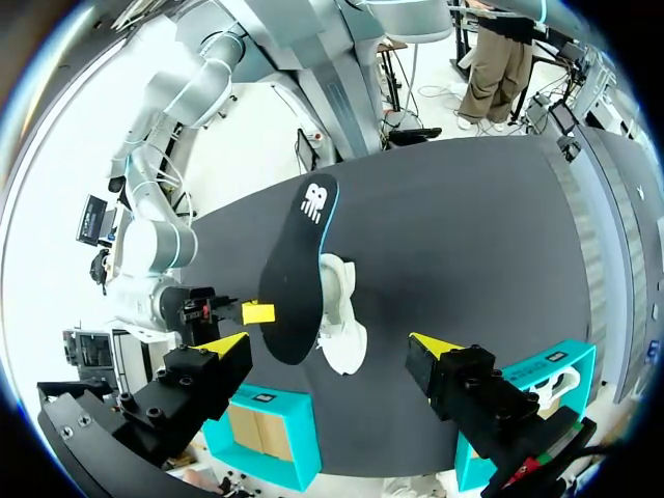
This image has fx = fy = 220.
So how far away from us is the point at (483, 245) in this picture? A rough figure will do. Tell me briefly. Maybe 448 mm.
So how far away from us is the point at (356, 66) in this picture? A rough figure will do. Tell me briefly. Maybe 550 mm.
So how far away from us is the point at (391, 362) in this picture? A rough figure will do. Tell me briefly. Maybe 469 mm.
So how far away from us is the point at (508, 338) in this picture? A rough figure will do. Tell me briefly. Maybe 376 mm.
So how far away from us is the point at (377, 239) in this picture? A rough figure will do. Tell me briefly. Maybe 547 mm.
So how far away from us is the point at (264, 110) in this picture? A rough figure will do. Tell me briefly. Maybe 2044 mm.
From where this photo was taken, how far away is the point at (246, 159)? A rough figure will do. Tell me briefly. 1922 mm or so.
